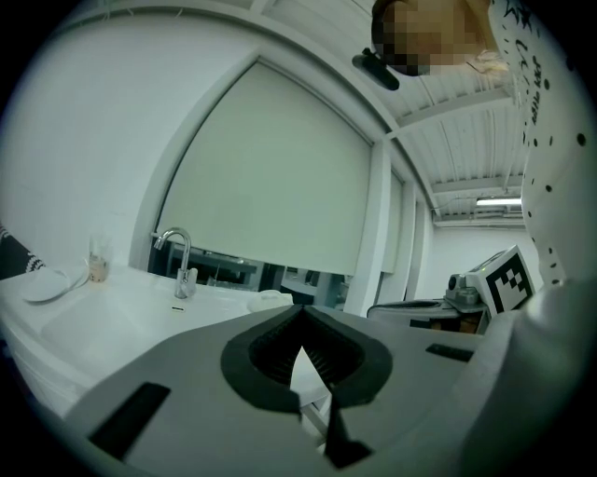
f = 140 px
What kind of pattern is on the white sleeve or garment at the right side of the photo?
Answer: It is white with scattered black dots and small dark markings.
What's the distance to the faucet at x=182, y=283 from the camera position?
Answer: 384 mm
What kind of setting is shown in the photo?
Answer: An indoor room with a white sink counter
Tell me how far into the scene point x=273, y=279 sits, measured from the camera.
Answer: 890 mm
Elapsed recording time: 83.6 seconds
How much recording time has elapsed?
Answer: The elapsed recording time is 83.6 seconds.
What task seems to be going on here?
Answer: Possibly using a gripper near a sink
